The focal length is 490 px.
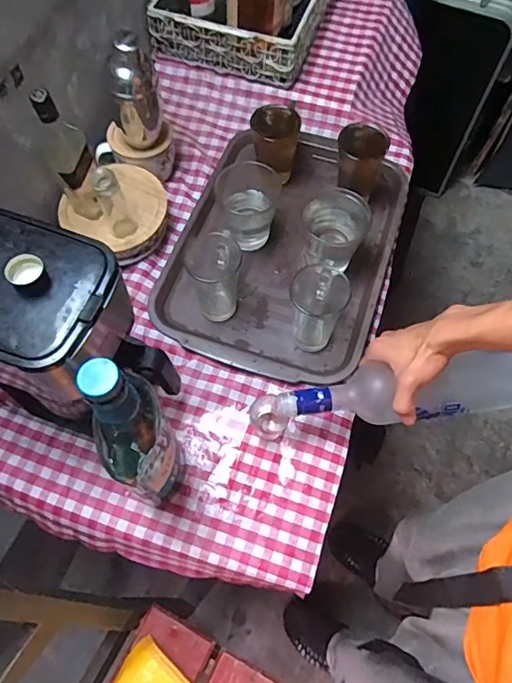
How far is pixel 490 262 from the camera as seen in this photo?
1.515m

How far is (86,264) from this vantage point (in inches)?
17.10

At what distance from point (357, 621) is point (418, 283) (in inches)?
36.54

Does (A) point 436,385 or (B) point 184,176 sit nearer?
(A) point 436,385

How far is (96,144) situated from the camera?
0.750 metres

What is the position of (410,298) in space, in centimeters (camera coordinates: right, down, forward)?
(46.0, -12.9, 147.5)

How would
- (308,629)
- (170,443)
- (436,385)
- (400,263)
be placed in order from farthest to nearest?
1. (400,263)
2. (308,629)
3. (436,385)
4. (170,443)

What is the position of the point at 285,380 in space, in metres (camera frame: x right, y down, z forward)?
(0.039, 0.051, 0.638)

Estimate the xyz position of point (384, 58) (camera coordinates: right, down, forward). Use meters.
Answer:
(0.234, -0.516, 0.902)

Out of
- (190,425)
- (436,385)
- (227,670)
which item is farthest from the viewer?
(227,670)

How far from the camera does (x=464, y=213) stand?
5.263ft

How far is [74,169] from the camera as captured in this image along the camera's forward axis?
61.9 cm

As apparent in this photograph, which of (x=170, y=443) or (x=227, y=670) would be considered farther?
(x=227, y=670)

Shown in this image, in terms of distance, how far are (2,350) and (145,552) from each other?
1.016 ft

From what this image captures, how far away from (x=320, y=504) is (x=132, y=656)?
0.387 metres

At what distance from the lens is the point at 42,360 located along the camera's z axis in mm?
401

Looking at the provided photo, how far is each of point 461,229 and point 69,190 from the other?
1.293 m

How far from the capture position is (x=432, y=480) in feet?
4.132

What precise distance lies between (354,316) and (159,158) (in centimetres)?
38.1

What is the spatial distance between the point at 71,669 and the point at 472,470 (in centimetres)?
106.2

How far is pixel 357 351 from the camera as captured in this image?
662 mm

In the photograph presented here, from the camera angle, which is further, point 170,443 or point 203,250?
point 203,250

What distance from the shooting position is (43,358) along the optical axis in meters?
0.401
